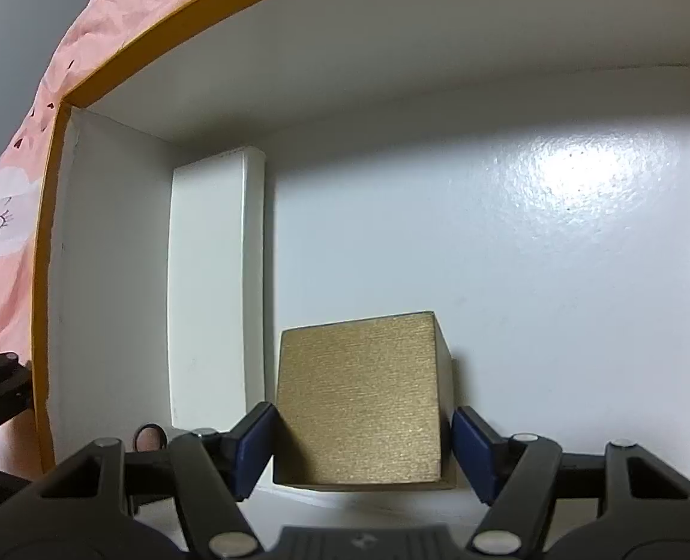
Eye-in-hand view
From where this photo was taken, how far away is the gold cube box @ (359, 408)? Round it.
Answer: roughly 13 cm
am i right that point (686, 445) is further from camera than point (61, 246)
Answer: no
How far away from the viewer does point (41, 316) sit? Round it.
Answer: roughly 18 cm
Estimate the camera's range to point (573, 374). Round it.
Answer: roughly 17 cm
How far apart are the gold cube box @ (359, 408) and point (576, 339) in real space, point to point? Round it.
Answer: roughly 10 cm
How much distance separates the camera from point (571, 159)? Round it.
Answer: roughly 17 cm
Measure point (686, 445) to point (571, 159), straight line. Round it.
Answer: roughly 13 cm
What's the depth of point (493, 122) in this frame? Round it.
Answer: roughly 19 cm
